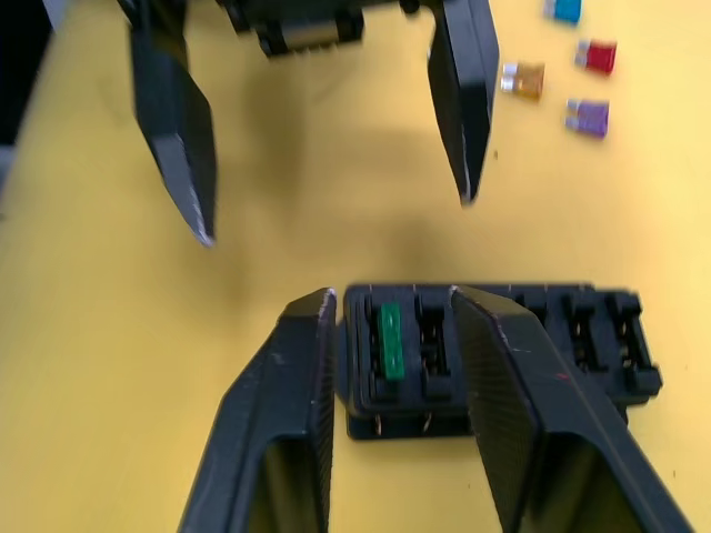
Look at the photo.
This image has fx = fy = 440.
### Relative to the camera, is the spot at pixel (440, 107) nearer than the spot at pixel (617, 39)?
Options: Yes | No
Yes

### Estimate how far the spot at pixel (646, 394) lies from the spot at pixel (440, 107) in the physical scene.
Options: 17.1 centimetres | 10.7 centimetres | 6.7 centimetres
10.7 centimetres

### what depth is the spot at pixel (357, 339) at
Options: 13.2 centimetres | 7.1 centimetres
13.2 centimetres

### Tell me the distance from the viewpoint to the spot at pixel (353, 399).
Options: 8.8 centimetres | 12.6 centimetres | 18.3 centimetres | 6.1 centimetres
12.6 centimetres

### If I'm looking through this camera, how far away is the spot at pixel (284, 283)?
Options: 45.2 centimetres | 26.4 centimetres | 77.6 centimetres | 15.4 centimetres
15.4 centimetres

